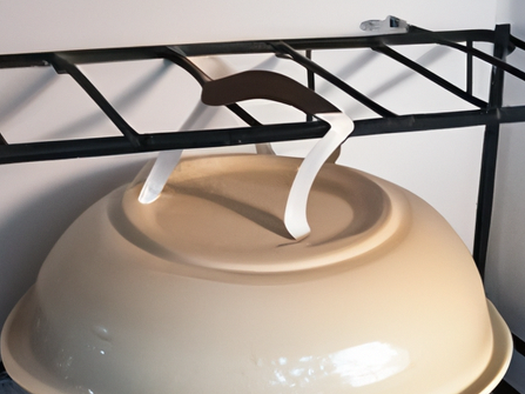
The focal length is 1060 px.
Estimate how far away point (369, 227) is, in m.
0.63
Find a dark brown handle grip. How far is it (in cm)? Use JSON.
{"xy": [264, 91], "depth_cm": 61.9}
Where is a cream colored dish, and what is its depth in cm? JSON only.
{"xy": [256, 318], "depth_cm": 57.3}
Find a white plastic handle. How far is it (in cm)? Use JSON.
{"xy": [277, 94], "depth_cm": 61.4}
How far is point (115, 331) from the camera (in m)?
0.59
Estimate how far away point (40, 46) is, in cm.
73.6
